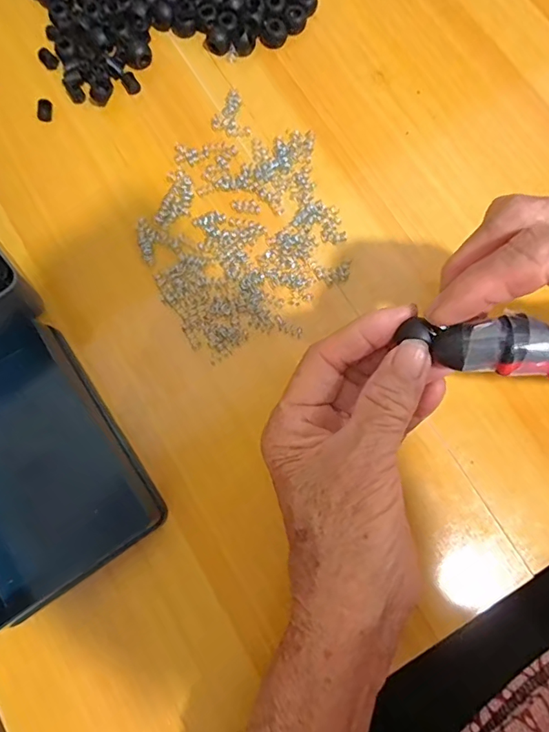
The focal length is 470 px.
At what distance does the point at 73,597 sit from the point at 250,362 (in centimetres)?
17.2

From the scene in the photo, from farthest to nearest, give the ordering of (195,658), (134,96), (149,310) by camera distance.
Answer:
1. (134,96)
2. (149,310)
3. (195,658)

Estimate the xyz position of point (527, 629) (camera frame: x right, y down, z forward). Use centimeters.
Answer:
(26.0, 27.1, 47.9)

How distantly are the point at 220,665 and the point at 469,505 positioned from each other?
17.1 centimetres

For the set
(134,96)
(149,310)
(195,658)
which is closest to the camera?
(195,658)

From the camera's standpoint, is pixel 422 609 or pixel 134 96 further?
pixel 134 96

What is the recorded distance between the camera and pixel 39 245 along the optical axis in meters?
0.321

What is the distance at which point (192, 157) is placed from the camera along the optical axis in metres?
0.331

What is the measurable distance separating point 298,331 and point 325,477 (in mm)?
136

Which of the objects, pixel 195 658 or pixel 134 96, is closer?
pixel 195 658

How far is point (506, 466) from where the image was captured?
0.281 metres

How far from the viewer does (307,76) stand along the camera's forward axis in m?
0.345

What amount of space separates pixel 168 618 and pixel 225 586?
0.121 feet

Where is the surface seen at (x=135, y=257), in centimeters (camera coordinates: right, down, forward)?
(-9.4, -7.3, 31.5)

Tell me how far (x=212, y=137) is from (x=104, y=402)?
0.201 meters

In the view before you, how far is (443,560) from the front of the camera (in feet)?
0.902

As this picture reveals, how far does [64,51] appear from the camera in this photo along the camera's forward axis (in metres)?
0.344

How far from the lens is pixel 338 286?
0.308 metres

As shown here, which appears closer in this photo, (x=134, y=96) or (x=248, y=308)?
(x=248, y=308)

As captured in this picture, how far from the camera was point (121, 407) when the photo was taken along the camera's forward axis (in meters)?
0.294

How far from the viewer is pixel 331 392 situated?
210 millimetres

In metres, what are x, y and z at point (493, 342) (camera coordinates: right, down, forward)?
(0.086, -0.009, 0.183)

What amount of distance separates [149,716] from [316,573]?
0.165 metres
